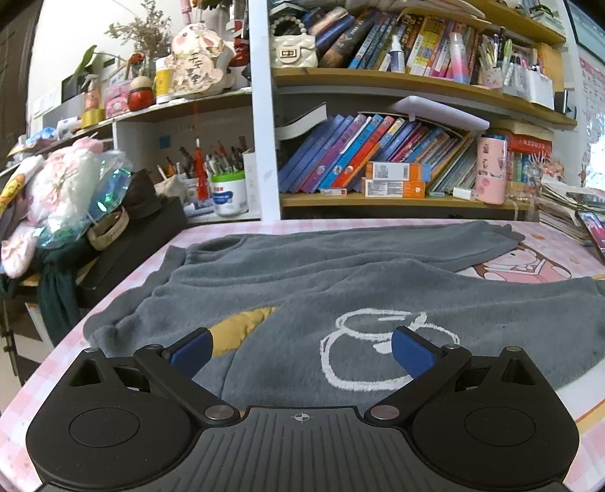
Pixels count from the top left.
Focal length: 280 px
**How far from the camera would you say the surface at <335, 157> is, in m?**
0.628 m

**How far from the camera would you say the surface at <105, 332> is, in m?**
0.192 m

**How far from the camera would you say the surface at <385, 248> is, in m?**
0.405 m

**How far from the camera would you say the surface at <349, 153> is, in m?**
0.624 m

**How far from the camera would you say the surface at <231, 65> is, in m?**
0.550 m

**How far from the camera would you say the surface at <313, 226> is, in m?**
0.546 m

